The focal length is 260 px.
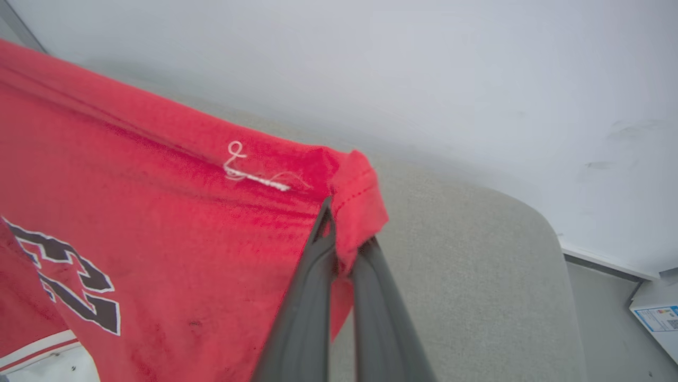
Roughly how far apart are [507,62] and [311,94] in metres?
0.358

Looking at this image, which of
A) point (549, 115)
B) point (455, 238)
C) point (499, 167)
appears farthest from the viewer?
point (499, 167)

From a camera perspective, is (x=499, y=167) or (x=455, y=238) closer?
(x=455, y=238)

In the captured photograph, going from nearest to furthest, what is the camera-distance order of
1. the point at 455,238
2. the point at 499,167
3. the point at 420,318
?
the point at 420,318
the point at 455,238
the point at 499,167

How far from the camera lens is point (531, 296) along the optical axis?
34.8 cm

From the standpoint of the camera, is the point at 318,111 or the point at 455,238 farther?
the point at 318,111

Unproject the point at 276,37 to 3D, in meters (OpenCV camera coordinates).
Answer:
(-0.115, -0.280, 0.483)

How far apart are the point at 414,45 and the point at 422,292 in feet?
1.250

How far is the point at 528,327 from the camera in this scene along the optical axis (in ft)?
1.055

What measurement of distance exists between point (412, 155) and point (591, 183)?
382mm

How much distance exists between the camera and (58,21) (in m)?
0.587

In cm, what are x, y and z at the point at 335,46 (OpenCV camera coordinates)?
(-0.6, -25.3, 46.6)

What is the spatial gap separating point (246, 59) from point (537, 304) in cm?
65.4

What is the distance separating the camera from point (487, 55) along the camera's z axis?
0.412 metres

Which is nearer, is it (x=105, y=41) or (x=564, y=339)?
(x=564, y=339)

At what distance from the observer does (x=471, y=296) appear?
32.9cm

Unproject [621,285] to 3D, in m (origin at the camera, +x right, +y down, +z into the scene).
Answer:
(0.900, 0.311, 0.779)

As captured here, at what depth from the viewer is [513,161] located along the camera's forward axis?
54.8 cm

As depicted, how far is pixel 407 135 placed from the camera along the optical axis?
22.43 inches

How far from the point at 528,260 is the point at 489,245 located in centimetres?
6.7

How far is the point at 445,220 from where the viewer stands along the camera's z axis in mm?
394

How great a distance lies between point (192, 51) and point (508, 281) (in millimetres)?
724

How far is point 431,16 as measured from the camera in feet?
1.288
